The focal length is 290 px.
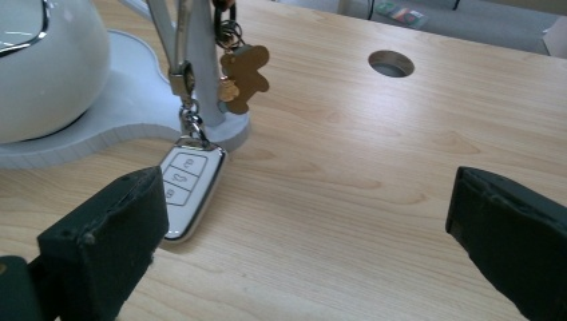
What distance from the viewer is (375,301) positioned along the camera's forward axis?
168 mm

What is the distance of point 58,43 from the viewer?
0.538ft

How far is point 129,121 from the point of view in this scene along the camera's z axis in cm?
22.5

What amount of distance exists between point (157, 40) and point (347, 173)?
0.828 ft

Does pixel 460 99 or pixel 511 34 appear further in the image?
pixel 511 34

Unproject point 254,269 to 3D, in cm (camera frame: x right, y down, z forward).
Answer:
(-1.7, 6.6, 17.6)

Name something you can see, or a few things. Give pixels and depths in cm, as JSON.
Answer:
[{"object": "white car key fob", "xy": [187, 191], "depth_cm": 17.7}, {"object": "brown bear charm", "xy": [245, 74], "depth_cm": 20.2}]

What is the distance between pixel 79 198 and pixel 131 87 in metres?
0.103

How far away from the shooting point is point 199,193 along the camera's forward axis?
0.178 meters

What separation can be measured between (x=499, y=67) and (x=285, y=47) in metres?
0.238

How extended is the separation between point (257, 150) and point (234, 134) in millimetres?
23

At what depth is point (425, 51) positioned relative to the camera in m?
0.332

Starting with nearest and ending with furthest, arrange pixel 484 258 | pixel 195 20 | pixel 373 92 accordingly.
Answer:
pixel 484 258
pixel 195 20
pixel 373 92

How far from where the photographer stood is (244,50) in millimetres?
187

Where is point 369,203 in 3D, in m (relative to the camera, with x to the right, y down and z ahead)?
(0.062, 0.031, 0.207)

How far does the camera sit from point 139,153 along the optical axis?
223 mm

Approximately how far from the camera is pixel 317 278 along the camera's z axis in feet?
0.572

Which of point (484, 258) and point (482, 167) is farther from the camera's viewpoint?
point (482, 167)
